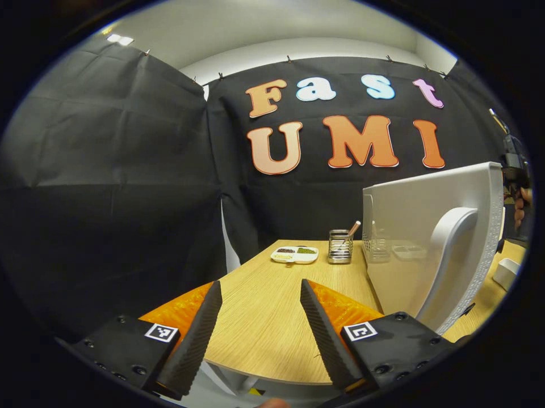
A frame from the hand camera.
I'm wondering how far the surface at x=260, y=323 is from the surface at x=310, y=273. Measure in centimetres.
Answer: Roughly 25.5 cm.
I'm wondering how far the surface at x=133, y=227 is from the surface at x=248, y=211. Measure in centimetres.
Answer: Roughly 67.8 cm.
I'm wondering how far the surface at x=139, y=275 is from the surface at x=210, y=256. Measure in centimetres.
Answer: Roughly 43.9 cm.
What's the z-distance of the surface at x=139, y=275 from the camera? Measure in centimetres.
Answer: About 51.1 cm from the camera.
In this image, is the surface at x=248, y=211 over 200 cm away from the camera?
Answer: nope
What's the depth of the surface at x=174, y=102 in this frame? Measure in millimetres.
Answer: Close to 753 mm.
